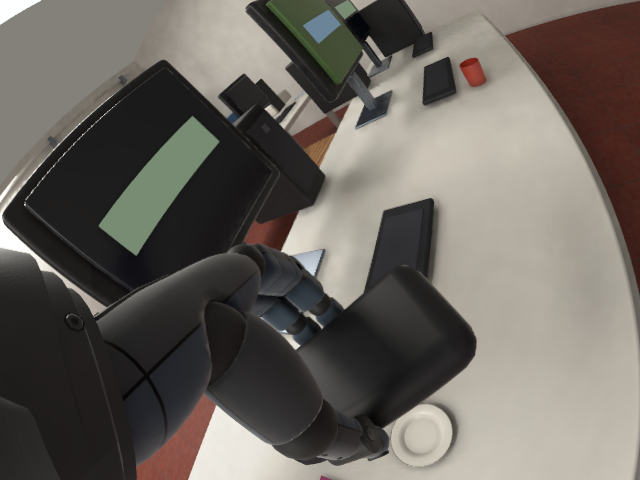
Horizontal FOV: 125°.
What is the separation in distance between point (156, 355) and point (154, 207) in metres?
0.600

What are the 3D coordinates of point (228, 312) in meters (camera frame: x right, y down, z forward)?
(-0.024, 0.019, 0.071)

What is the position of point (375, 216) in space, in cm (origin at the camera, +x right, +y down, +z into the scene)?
(16.0, -6.8, 83.3)

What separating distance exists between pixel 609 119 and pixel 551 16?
92.12 inches

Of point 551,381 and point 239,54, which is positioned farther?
point 239,54

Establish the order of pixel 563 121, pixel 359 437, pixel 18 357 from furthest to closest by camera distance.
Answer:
pixel 563 121 → pixel 359 437 → pixel 18 357

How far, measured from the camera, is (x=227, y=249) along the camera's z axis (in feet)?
2.203

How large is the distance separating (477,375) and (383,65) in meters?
1.982

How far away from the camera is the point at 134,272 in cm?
49.7

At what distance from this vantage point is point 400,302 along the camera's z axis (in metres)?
0.130

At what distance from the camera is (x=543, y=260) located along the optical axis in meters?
0.425

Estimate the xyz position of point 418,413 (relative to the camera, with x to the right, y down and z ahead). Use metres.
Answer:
(0.164, 0.289, 0.410)

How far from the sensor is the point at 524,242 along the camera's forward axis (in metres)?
0.474

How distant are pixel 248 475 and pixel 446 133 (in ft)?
3.689

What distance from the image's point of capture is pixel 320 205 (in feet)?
3.567

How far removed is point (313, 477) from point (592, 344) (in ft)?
1.799

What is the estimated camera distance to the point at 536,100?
0.645 m

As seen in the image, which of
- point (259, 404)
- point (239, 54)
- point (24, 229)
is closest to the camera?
point (259, 404)

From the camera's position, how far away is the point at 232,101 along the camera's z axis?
250.2cm

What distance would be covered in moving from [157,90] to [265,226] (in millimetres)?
2681

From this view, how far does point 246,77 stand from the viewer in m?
2.654

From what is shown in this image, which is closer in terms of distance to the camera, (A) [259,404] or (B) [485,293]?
(A) [259,404]

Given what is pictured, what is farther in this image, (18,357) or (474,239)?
(474,239)
